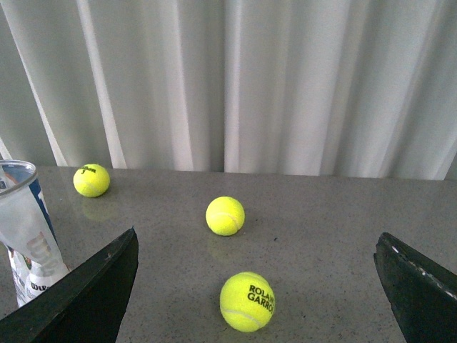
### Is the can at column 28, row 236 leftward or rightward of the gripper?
left

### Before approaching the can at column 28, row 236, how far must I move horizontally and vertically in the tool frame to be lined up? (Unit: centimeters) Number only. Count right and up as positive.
-18.9, -10.6

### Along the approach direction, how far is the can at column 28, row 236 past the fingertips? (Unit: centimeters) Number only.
11.5

